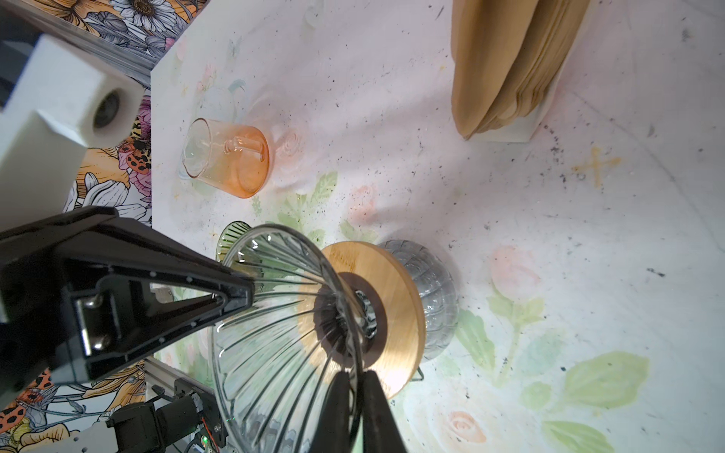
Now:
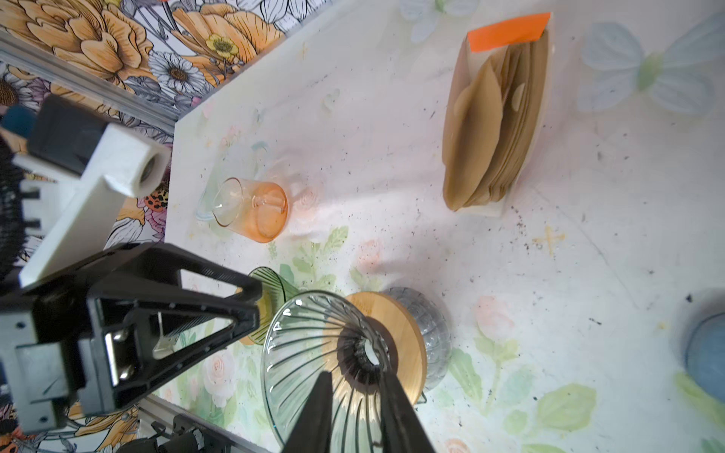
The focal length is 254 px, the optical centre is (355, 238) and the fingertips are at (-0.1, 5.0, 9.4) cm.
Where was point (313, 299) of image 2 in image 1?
[272, 240]
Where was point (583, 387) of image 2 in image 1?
[631, 356]
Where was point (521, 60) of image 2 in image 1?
out of view
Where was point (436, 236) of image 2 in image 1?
[443, 175]
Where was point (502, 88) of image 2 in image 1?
out of view
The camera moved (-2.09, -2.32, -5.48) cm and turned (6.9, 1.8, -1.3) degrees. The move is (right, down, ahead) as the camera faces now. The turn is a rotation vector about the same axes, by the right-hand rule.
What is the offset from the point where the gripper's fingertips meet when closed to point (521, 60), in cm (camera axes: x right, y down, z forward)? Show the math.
Match in image 1: out of view, so can't triangulate
Estimated depth ~ 19.2 cm
Right of the camera ~ 12.6 cm
Down from the camera ~ -12.7 cm
From the fingertips = (right, down, depth) - fingertips = (12.6, -12.7, 19.2) - (-0.1, 5.0, 9.4) = (12.7, -17.7, 9.8) cm
If I closed now, would that point be between the fingertips? no
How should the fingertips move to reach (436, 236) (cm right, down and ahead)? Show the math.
Match in image 1: (443, 175)
Lens distortion: small, but non-square pixels can throw off triangulation
Estimated depth ~ 30.5 cm
Right of the camera = (x - centre x) * depth / focal length = (436 - 355) * 30.5 / 254 = 9.7 cm
Down from the camera = (y - centre y) * depth / focal length = (236 - 238) * 30.5 / 254 = -0.2 cm
From the fingertips = (right, down, depth) - fingertips = (9.7, -0.2, 30.5) - (-0.1, 5.0, 9.4) = (9.8, -5.2, 21.1) cm
If I closed now, would that point be between the fingertips? no
